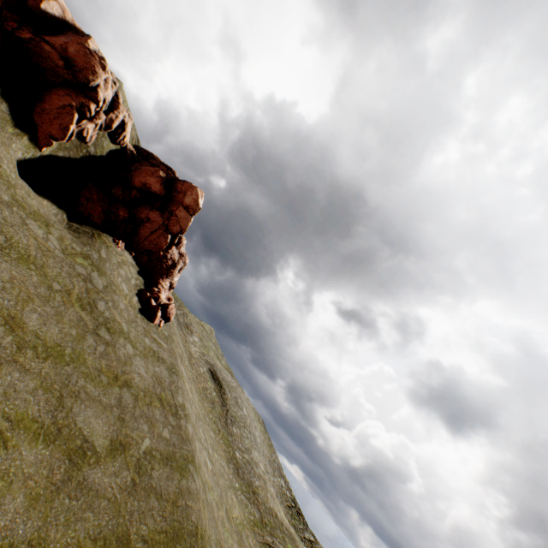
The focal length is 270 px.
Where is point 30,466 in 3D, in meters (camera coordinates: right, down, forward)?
(-7.38, 5.82, 8.30)

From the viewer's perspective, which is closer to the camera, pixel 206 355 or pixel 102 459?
pixel 102 459

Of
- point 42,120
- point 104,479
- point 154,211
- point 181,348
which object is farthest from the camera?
point 181,348

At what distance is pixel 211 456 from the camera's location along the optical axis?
71.9 feet

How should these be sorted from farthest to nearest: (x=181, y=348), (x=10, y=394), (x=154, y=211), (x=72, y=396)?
1. (x=181, y=348)
2. (x=154, y=211)
3. (x=72, y=396)
4. (x=10, y=394)

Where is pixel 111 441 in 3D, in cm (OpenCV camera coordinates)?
(-676, 697, 1141)

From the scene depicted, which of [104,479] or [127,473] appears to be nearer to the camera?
[104,479]

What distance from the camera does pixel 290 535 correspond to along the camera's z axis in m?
27.4

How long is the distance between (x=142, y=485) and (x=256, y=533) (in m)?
19.0

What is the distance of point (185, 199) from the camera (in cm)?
2405

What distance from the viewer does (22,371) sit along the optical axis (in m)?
9.52

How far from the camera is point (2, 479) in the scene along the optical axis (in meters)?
7.50

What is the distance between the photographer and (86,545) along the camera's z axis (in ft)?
27.9

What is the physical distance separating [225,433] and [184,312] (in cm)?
2338

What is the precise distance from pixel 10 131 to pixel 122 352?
40.8 feet

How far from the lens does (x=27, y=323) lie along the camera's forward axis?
10.6 m

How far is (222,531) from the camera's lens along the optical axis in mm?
16625

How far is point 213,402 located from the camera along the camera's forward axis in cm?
3556

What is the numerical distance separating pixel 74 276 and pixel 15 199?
4275mm

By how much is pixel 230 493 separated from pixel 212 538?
36.3ft

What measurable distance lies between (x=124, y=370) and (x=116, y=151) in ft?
57.0

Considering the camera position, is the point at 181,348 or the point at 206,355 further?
the point at 206,355

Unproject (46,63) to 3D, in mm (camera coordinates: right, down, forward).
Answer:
(-12193, -11274, 14695)
